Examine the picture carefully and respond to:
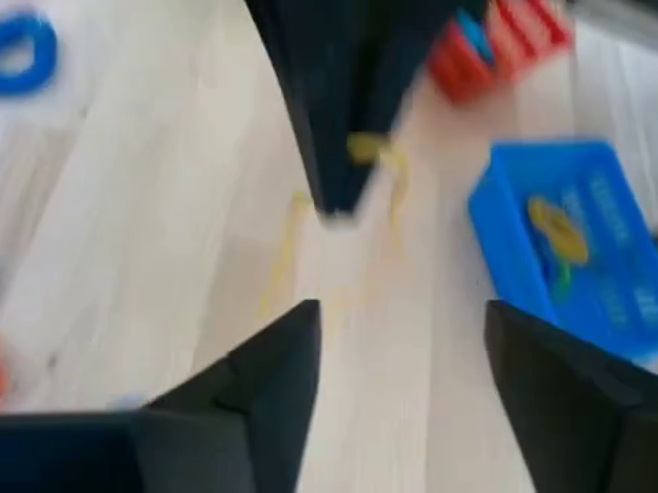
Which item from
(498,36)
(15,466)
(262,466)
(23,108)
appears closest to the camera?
(15,466)

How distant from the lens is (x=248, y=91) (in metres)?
0.32

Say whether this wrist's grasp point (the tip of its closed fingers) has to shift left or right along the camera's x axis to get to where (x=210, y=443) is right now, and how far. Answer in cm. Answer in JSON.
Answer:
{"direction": "left", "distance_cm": 3.3}

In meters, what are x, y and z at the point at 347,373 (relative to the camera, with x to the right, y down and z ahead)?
(0.011, 0.075, 0.265)

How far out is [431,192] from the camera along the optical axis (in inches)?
12.91

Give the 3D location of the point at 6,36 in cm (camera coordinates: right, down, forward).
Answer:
(-18.7, -12.3, 27.3)

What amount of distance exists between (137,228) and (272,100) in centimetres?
12.7

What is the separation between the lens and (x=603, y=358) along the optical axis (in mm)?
70

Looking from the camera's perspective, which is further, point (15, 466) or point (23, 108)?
point (23, 108)

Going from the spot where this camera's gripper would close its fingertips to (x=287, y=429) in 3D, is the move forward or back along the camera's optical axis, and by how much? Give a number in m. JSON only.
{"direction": "back", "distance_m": 0.031}

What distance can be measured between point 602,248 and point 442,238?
0.424 ft

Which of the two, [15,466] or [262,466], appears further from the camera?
[262,466]

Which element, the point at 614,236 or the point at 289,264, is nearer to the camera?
the point at 289,264

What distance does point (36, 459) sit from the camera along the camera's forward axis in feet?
0.12

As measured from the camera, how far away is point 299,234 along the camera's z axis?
0.29m

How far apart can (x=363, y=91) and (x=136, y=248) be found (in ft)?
0.61

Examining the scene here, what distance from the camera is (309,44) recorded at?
106 mm

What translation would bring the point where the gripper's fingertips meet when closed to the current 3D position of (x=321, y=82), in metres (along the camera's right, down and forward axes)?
(-0.022, -0.059, 0.003)

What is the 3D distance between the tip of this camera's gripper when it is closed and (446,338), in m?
0.20

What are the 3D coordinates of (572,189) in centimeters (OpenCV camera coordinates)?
(19.7, -4.6, 34.2)

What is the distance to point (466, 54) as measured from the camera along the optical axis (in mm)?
316

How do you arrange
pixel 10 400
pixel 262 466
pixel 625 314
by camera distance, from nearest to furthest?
pixel 262 466
pixel 10 400
pixel 625 314

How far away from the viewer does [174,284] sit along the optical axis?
25.7 cm

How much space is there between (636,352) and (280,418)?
280 mm

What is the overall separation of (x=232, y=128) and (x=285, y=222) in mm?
74

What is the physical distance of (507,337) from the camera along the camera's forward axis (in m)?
0.09

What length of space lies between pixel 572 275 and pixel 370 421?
0.648 feet
